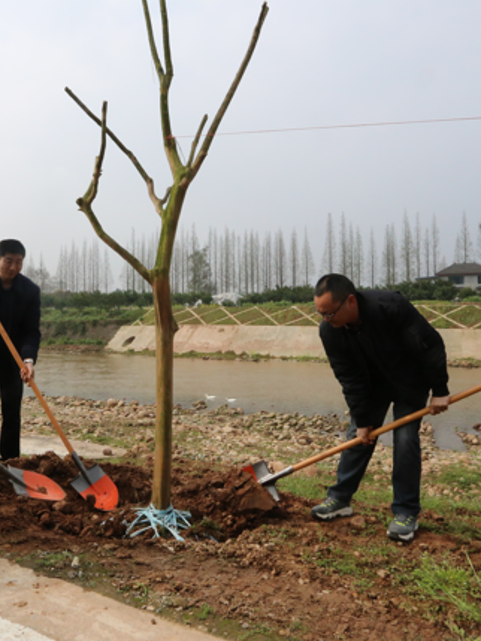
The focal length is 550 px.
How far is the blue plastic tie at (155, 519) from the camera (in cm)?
293.4
